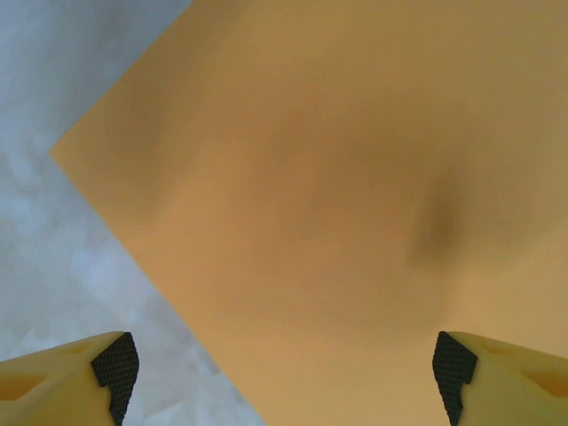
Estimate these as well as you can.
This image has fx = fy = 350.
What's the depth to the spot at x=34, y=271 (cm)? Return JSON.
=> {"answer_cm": 14.7}
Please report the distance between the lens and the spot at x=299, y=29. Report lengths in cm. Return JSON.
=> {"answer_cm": 10.5}
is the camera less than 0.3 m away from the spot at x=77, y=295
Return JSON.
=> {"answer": true}
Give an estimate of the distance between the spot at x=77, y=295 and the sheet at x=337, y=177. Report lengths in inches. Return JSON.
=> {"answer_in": 4.6}
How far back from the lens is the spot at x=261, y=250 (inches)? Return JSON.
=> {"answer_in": 4.9}
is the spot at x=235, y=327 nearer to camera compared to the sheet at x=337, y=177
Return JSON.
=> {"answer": false}
